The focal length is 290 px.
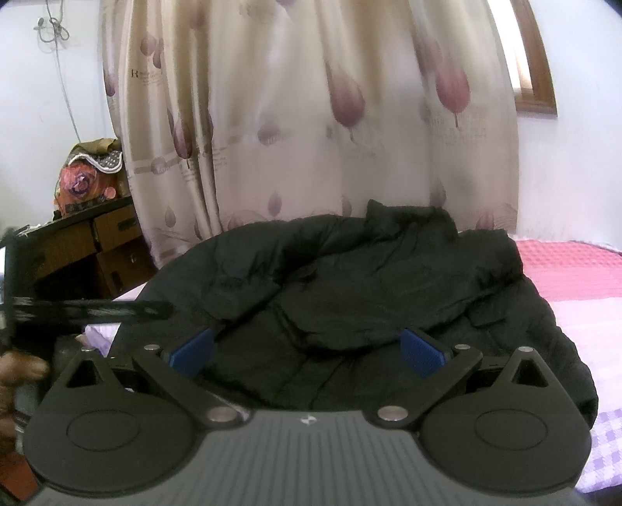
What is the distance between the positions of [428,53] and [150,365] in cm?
76.2

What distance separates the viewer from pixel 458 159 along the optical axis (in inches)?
24.60

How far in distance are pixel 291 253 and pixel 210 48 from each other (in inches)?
28.66

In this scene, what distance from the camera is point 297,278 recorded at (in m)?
0.50

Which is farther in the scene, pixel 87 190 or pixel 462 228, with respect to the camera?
pixel 87 190

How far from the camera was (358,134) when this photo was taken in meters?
0.68

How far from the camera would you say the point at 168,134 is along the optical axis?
94.3 cm

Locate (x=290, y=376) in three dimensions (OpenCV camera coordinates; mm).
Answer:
(-24, 115, 280)

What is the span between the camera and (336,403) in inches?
9.60

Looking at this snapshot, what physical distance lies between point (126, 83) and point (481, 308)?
1354 mm

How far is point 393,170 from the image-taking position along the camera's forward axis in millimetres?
717

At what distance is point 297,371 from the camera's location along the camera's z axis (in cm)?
28.8

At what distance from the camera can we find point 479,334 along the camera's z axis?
305 mm

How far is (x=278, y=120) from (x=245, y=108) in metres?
0.12

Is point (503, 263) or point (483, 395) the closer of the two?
point (483, 395)

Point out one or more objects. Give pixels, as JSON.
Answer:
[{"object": "black jacket", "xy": [350, 280]}]

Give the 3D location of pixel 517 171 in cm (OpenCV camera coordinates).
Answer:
(52.0, -23.6, 58.2)

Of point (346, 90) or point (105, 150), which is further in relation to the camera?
point (105, 150)
